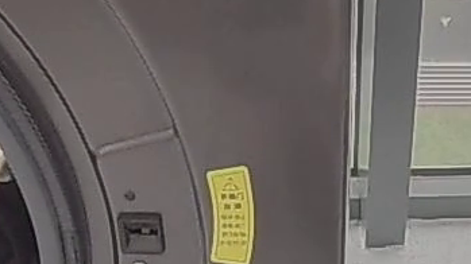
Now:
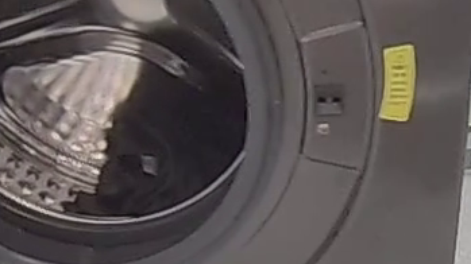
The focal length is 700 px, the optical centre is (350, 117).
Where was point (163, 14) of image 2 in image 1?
hidden
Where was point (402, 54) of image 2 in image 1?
[230, 172]
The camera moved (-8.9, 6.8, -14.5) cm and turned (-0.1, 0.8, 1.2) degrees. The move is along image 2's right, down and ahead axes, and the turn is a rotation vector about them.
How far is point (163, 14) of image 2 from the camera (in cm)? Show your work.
Match in image 1: hidden, so can't triangulate
Depth by eye ≈ 71.0 cm
